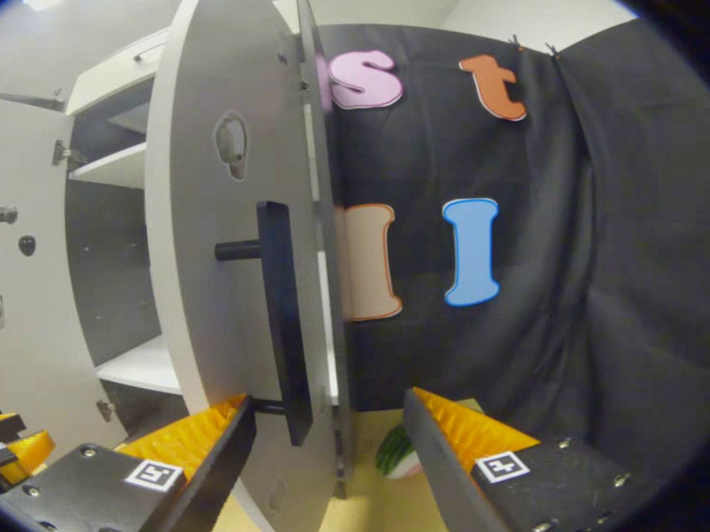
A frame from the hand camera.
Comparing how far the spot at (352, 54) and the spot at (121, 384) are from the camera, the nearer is the spot at (121, 384).
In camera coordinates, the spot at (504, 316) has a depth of 714 millimetres.
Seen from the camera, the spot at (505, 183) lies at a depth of 677 millimetres.
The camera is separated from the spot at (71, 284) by 378 millimetres.
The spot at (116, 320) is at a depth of 507 millimetres.
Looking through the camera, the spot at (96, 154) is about 433 millimetres away.
